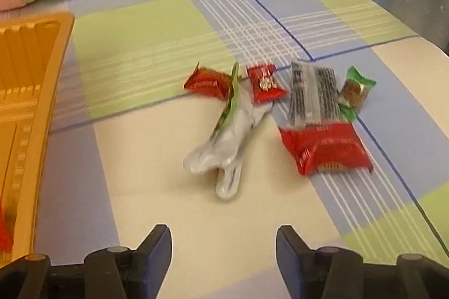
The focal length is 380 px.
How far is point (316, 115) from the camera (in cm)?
29.3
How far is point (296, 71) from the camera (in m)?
0.325
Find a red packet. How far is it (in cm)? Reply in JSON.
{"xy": [334, 146], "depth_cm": 26.2}
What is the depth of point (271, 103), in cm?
32.5
